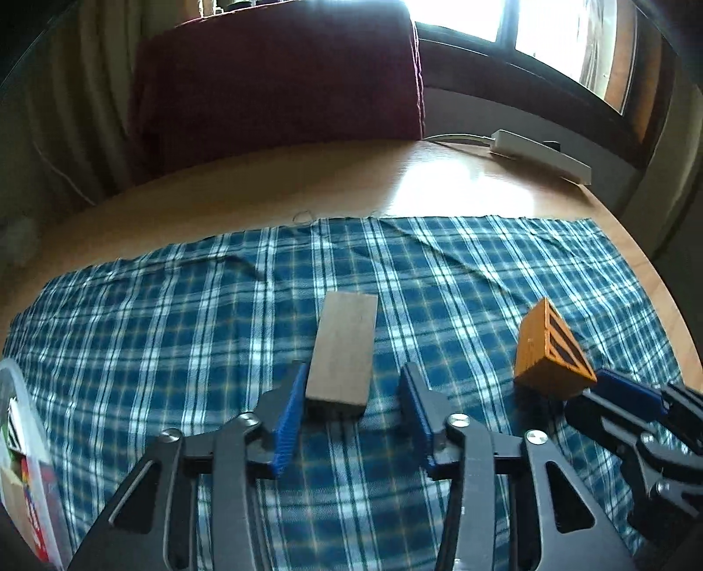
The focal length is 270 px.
The depth of the plain wooden block at (342, 353) is 107 mm.
The real-world distance between the plain wooden block at (342, 353) and the blue plaid cloth at (176, 336) is approximately 93 mm.
A gripper closing on the plain wooden block at (342, 353) needs an opening of about 24 mm.
From the lens, the blue plaid cloth at (176, 336) is about 124 mm away.
